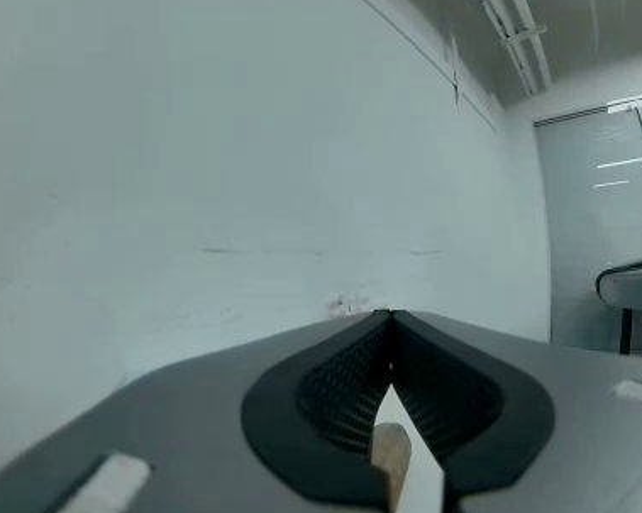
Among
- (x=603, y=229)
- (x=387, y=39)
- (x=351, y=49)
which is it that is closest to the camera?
(x=351, y=49)

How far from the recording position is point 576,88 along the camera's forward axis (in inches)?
47.72

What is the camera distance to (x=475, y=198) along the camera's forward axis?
4.203ft

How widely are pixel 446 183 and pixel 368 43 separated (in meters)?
0.733

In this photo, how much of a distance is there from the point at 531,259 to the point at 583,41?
2244 millimetres

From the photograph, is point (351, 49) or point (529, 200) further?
point (529, 200)

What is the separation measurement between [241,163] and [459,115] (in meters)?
1.309

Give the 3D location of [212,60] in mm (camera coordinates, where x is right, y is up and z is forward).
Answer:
(-275, 426, 475)

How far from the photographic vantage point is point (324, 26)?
2.045 ft

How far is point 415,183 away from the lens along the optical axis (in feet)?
3.085

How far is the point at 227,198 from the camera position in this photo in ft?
1.814

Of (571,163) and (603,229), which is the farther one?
(571,163)

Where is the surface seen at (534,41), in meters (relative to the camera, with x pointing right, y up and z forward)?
(1.495, 1.507, 0.989)

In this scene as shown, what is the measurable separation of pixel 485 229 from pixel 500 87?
5.819 ft

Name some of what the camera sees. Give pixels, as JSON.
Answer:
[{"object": "case", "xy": [392, 451]}]

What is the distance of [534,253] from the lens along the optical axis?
1788mm

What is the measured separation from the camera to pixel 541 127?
1.576 m

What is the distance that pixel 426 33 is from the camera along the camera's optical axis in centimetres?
101.7
